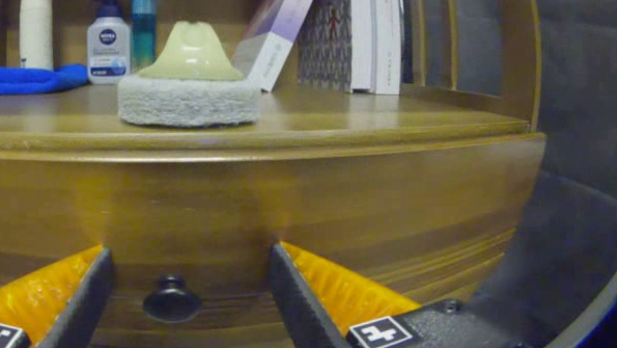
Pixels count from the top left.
camera range to point 441,257 - 8.6 inches
point 215,244 depth value - 5.6 inches
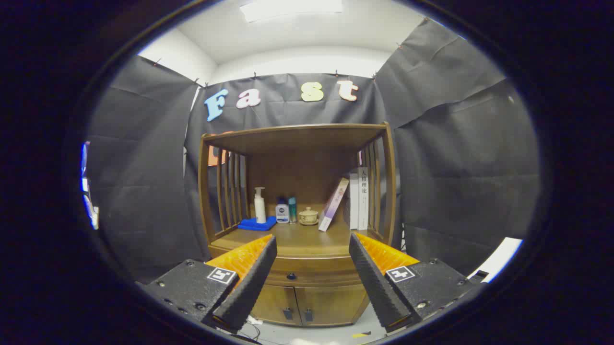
camera range to point 428,97 - 22.9 inches
point 383,86 depth value - 40.3 inches
